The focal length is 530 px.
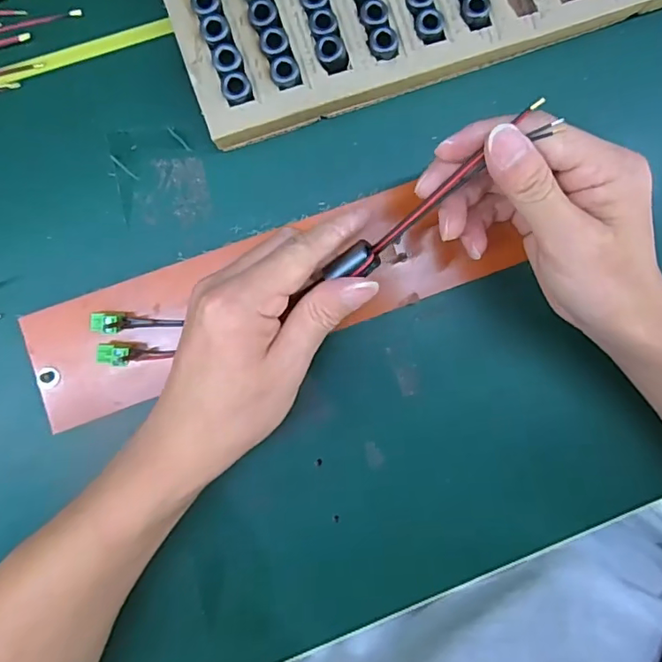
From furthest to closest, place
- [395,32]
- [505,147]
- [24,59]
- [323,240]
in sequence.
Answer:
[24,59]
[395,32]
[323,240]
[505,147]

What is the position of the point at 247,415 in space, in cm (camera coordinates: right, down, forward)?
(-3.8, 3.8, 26.6)

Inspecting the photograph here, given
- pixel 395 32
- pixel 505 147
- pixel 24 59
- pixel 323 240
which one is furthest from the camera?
pixel 24 59

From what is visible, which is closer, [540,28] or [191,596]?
[540,28]

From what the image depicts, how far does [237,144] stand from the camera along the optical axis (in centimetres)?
32.8

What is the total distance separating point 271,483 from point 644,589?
8.88 inches

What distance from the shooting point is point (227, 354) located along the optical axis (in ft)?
0.827

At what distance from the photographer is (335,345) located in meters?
0.336

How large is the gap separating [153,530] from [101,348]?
10.2cm

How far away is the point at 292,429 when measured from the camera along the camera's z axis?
13.57 inches

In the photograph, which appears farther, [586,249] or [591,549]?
[591,549]

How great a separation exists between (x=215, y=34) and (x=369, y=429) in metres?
0.258

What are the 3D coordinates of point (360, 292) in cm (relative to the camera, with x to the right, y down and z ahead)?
(1.5, -2.1, 26.4)

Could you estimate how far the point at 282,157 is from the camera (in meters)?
0.335

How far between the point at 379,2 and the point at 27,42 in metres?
0.225

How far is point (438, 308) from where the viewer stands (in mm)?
337

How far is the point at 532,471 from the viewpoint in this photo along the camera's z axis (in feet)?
1.142

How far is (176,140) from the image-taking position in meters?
0.331

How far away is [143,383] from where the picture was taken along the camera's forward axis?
0.334m

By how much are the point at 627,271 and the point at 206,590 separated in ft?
0.982

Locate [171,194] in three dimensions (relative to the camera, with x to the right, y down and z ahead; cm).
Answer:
(-10.0, -8.8, 33.4)

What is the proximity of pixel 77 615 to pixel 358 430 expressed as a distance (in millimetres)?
166

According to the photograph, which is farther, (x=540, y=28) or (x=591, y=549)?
(x=591, y=549)
